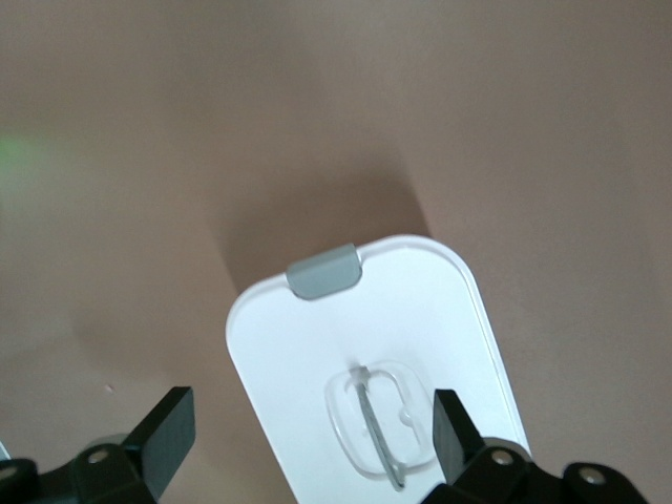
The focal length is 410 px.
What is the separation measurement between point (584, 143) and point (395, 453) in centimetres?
38.8

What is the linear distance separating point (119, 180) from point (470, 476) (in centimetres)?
54.7

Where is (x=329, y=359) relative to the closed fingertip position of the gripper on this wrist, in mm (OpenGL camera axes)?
(1, -32, -210)

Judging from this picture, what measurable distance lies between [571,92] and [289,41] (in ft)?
1.038

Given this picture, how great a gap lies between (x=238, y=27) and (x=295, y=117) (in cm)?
11.7

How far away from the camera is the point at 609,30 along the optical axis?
0.420 m

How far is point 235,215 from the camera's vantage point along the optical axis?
0.512m

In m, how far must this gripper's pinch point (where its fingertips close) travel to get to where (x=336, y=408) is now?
0.240

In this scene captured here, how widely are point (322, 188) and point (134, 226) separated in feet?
0.836

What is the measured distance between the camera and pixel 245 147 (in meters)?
0.491

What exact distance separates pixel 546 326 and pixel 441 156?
0.805 feet

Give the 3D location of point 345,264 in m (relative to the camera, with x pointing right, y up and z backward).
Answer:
(0.006, -0.006, -0.343)

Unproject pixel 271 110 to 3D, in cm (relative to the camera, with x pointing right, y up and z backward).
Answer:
(-8.0, 17.2, -47.8)

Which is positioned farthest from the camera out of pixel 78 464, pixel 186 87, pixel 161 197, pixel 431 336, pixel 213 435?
pixel 213 435

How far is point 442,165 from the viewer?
47.0cm

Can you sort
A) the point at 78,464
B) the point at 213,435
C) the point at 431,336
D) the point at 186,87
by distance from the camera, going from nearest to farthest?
1. the point at 78,464
2. the point at 431,336
3. the point at 186,87
4. the point at 213,435

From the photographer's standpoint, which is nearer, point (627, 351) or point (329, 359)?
point (329, 359)

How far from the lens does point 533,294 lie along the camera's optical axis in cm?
49.2

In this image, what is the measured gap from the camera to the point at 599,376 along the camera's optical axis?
507 mm

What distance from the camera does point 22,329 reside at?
58.8 cm

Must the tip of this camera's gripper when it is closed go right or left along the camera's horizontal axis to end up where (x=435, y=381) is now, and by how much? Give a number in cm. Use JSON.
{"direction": "right", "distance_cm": 9.8}

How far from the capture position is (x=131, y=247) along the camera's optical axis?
53.8 cm

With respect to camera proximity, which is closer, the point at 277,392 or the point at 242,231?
the point at 277,392

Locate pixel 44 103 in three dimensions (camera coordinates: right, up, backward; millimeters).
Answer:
(-371, 193, -507)

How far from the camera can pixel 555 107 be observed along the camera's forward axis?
1.452ft

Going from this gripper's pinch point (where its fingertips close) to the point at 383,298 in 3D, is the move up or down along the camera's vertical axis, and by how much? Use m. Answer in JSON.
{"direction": "up", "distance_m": 0.026}

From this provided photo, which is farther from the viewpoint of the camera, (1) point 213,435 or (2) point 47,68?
(1) point 213,435
